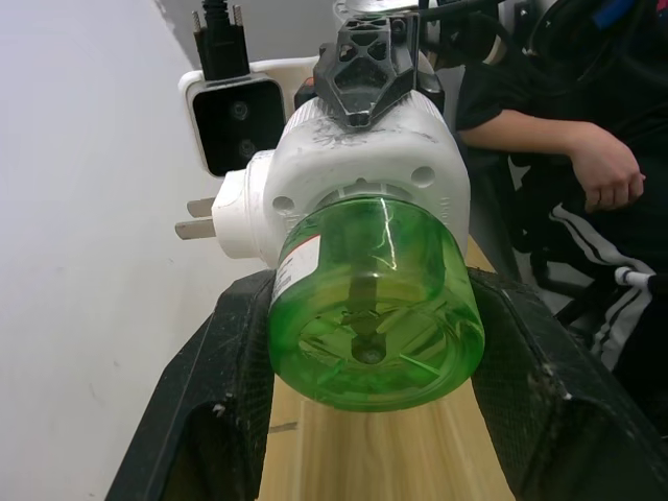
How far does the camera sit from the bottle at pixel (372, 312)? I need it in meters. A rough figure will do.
0.07 meters
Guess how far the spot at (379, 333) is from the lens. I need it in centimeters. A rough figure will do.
7 centimeters
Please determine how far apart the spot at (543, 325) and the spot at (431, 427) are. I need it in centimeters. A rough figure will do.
32 centimeters
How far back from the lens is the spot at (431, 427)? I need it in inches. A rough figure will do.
14 inches
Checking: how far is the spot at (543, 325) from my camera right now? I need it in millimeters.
67 millimeters
